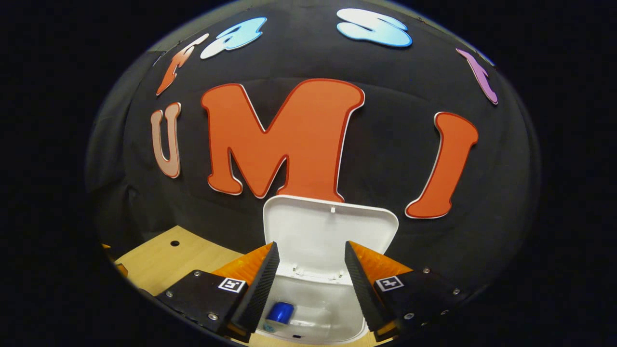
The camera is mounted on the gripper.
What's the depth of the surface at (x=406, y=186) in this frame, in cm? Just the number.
27.6
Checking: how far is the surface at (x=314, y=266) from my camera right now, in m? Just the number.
0.231
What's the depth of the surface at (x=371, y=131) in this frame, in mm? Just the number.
247
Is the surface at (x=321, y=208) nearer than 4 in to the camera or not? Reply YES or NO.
NO
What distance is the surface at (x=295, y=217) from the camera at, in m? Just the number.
0.196
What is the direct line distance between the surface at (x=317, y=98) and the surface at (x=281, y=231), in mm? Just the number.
251
